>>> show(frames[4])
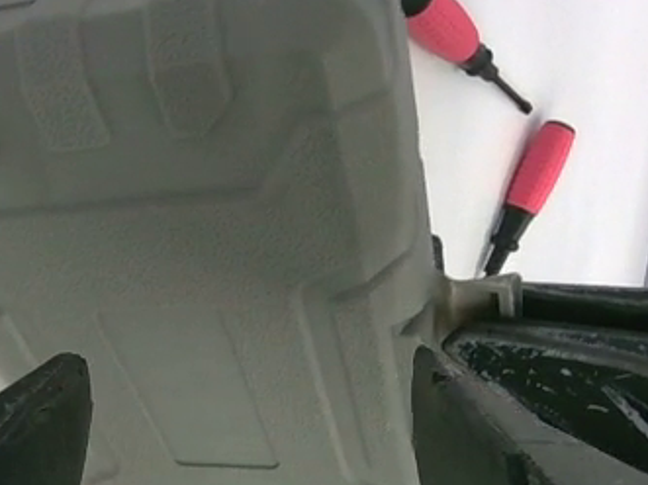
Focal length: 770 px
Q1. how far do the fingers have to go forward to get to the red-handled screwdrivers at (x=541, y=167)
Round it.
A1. The approach-axis offset between the TCP and the red-handled screwdrivers at (x=541, y=167) is 25 cm.

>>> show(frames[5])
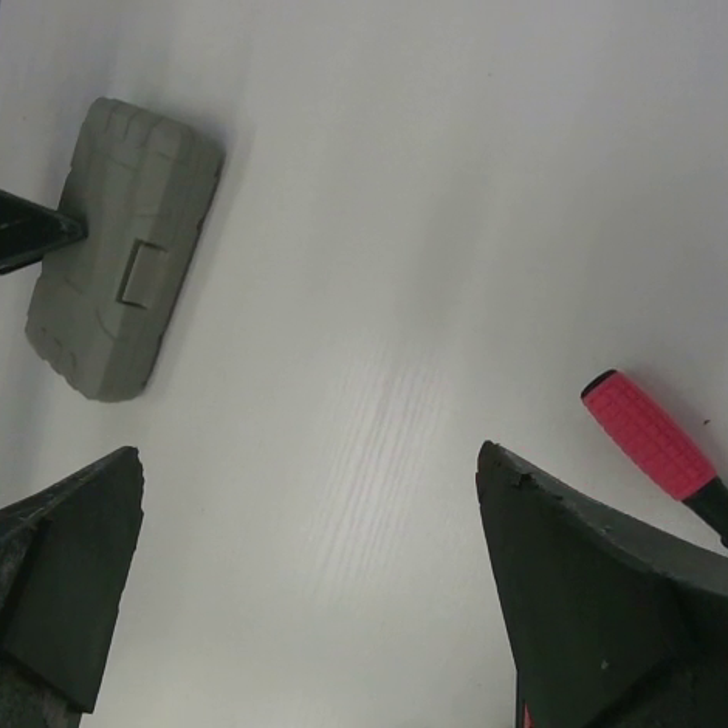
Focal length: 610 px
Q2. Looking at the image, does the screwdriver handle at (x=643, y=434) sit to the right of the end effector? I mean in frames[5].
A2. Yes.

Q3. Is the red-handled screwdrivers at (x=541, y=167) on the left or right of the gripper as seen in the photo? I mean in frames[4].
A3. Relative to the end effector, the red-handled screwdrivers at (x=541, y=167) falls on the right.

